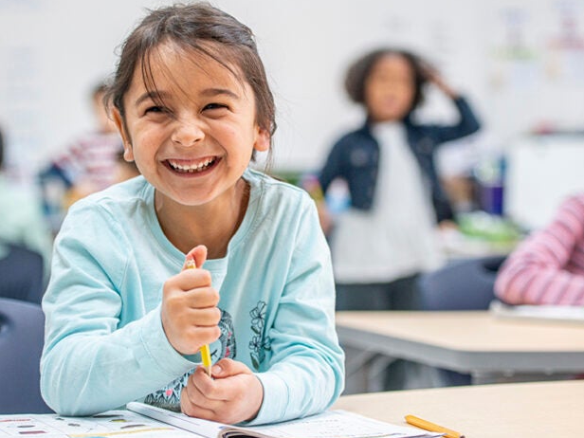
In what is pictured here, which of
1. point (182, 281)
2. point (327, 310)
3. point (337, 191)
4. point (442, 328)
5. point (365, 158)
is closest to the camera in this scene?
point (182, 281)

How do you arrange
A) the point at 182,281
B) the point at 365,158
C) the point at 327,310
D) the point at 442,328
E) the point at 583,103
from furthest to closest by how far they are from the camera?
1. the point at 583,103
2. the point at 365,158
3. the point at 442,328
4. the point at 327,310
5. the point at 182,281

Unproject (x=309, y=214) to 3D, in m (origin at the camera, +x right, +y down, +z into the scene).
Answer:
(0.02, -0.01, 1.37)

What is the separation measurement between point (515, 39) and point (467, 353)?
205 inches

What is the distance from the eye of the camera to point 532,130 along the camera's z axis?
6.57 metres

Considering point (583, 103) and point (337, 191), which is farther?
point (583, 103)

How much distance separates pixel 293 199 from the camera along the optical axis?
4.47 ft

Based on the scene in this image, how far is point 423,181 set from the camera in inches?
148

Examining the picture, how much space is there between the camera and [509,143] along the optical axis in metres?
6.51

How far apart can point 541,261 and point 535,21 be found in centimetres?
455

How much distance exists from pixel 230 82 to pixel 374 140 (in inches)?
97.6

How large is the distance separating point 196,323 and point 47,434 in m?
0.17

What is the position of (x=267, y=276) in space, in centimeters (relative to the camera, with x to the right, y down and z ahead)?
(-3, 7, 130)

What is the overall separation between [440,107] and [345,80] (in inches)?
112

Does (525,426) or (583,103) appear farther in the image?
(583,103)

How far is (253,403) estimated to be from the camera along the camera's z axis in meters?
1.10

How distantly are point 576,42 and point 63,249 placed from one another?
5.93m

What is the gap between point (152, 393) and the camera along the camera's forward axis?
1.28 metres

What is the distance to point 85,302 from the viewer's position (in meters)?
1.20

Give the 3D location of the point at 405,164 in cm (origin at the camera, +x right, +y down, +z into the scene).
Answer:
(39, -19, 372)

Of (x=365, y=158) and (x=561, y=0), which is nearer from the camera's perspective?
(x=365, y=158)

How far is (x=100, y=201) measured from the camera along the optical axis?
1.30 metres

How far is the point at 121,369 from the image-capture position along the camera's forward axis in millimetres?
1100
